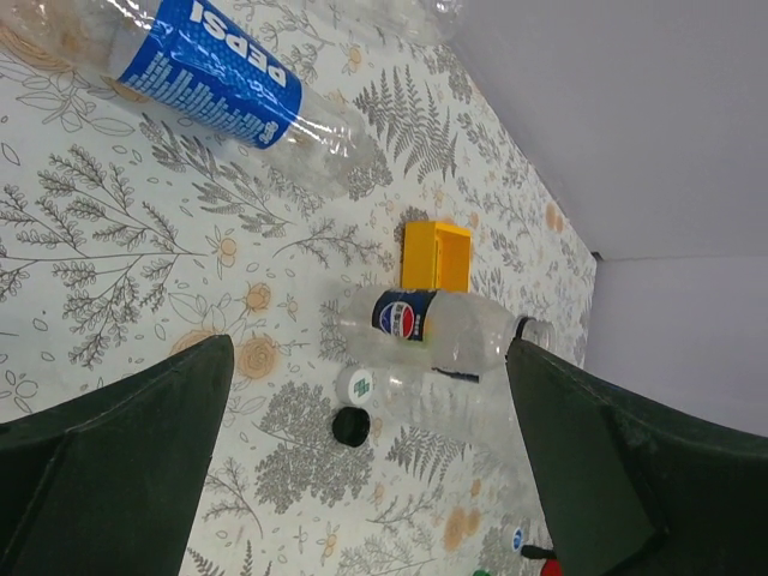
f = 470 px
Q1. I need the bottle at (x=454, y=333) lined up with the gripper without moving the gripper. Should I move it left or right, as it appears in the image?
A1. left

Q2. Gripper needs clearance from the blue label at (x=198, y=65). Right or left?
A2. right

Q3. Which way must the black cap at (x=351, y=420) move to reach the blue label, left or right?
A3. left

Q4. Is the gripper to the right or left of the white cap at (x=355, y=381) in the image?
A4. right

